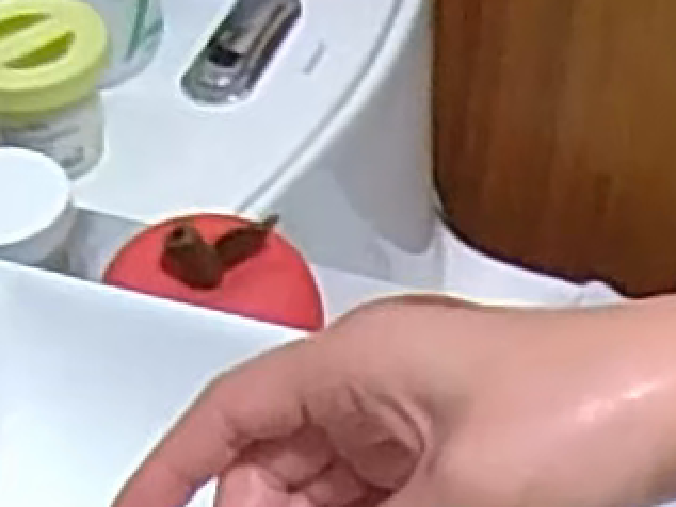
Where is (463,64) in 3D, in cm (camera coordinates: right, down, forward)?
(9.9, -14.8, 127.4)

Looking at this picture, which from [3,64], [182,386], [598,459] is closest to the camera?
[598,459]

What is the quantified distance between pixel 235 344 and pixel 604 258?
0.84 m

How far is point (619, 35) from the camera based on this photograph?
48.35 inches

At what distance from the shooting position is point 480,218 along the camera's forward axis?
53.02 inches

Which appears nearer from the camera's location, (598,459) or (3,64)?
(598,459)

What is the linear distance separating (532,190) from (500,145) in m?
0.05

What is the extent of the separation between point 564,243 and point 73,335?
84.3cm

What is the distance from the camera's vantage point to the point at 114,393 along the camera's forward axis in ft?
1.79

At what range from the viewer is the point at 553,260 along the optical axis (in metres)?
1.35

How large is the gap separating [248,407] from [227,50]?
0.64 m

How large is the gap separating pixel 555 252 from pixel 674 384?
40.45 inches

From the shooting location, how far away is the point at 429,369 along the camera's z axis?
0.34 metres

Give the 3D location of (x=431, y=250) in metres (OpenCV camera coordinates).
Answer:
(0.078, -0.002, 1.328)

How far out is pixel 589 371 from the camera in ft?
1.09

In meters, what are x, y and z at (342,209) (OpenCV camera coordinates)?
(0.003, -0.035, 1.295)

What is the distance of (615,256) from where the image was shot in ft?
4.38

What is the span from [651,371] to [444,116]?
98.3 centimetres

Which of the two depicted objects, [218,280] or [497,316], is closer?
[497,316]

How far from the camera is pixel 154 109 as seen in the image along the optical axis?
3.035 feet

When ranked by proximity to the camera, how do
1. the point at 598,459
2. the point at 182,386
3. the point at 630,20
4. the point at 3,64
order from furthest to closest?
the point at 630,20
the point at 3,64
the point at 182,386
the point at 598,459

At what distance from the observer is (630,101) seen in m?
1.26

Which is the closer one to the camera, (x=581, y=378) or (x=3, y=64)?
(x=581, y=378)
